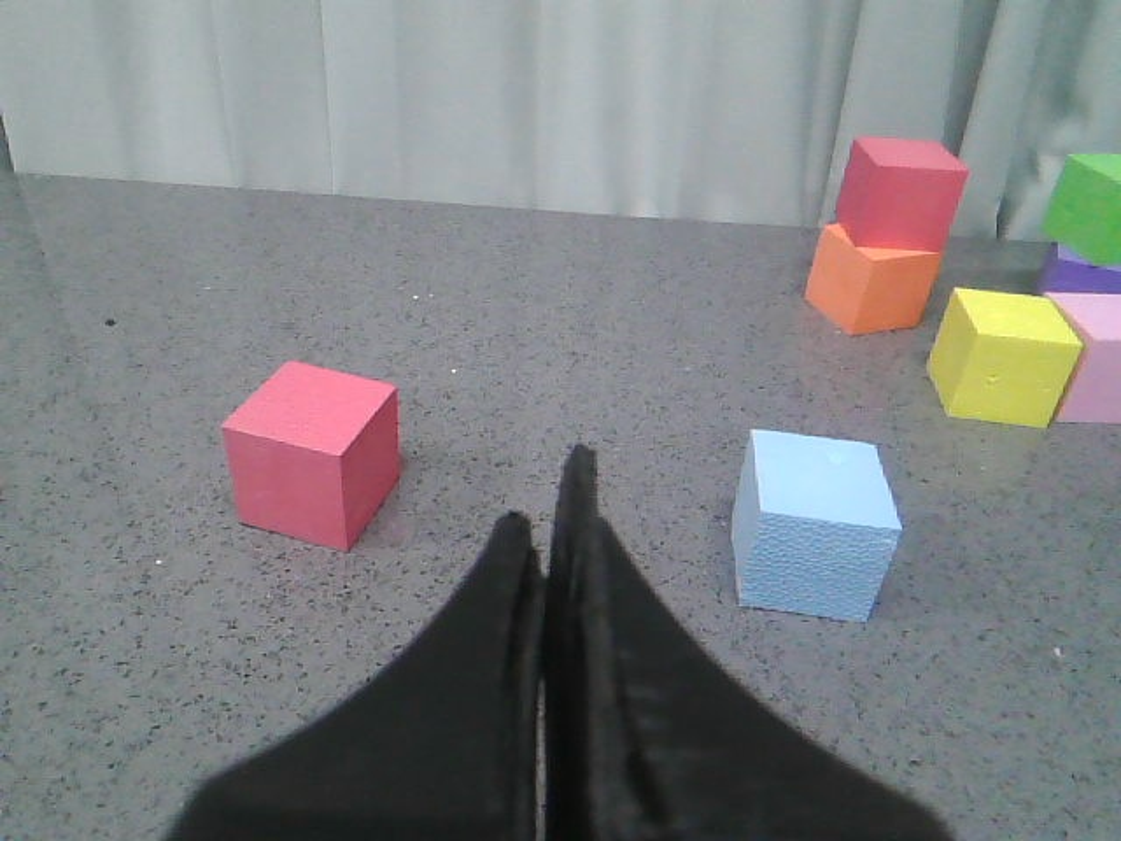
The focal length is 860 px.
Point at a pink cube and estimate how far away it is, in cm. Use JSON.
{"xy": [312, 456], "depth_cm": 38.6}
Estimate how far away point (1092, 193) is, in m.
0.601
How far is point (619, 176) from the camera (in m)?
0.766
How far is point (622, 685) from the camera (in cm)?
7.6
